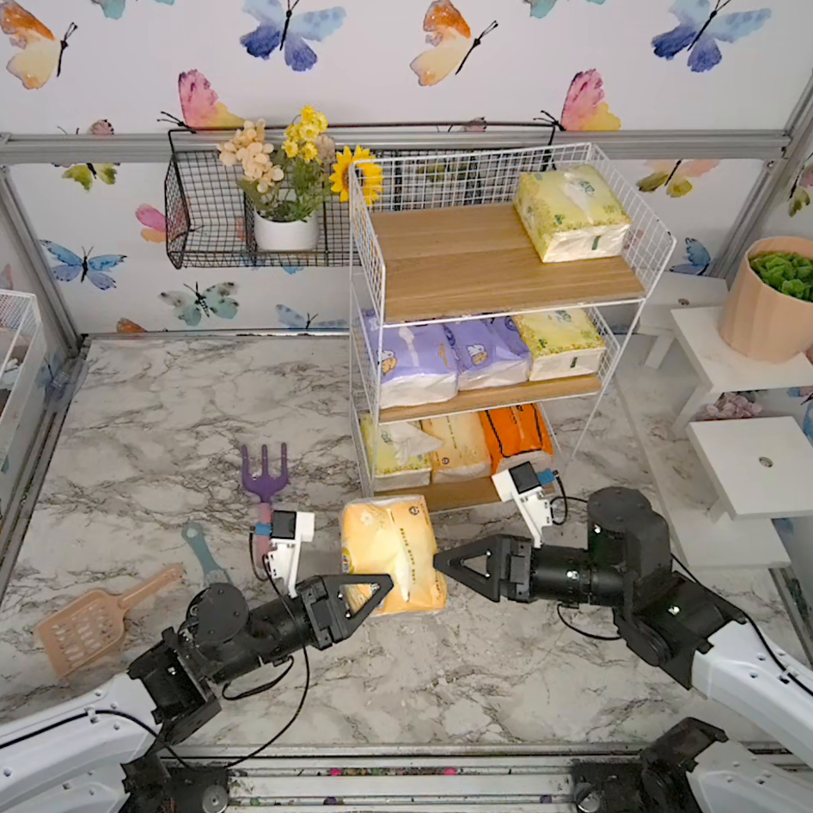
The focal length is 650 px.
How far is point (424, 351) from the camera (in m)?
0.790
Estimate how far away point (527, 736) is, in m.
0.802
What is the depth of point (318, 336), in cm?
126.9
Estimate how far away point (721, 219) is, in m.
1.056
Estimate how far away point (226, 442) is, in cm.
108.5
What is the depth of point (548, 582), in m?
0.660
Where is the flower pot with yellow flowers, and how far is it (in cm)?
(282, 178), 86.7 cm
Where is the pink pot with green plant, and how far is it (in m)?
(785, 291), 0.795 m
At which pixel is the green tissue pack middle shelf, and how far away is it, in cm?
(571, 344), 80.1 cm
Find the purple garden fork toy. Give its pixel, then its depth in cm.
(265, 485), 102.6 cm
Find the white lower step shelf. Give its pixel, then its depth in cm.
(761, 467), 86.3 cm
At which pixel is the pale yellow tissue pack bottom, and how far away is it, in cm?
(389, 445), 100.0 cm
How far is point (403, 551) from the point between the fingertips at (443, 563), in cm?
5.8
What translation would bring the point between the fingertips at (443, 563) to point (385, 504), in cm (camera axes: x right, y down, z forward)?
-6.4, -6.6, -0.1
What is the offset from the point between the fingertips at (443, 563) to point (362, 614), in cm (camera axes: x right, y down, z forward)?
-9.1, 4.0, -5.0
